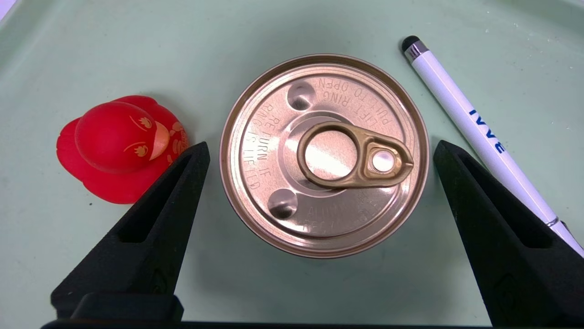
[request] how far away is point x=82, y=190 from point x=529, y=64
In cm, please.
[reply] 21.5
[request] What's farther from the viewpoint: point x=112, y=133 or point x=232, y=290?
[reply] point x=232, y=290
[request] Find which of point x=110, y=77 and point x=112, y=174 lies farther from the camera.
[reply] point x=110, y=77
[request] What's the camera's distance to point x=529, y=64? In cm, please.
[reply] 13.1
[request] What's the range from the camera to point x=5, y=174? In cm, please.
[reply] 14.7
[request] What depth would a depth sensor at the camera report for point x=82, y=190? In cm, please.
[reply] 14.1
